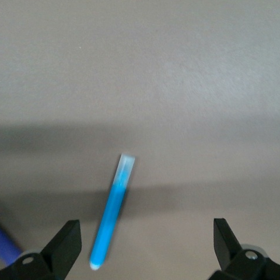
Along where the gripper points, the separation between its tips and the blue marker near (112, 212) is 8 centimetres.
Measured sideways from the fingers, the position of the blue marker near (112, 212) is 4 centimetres left.
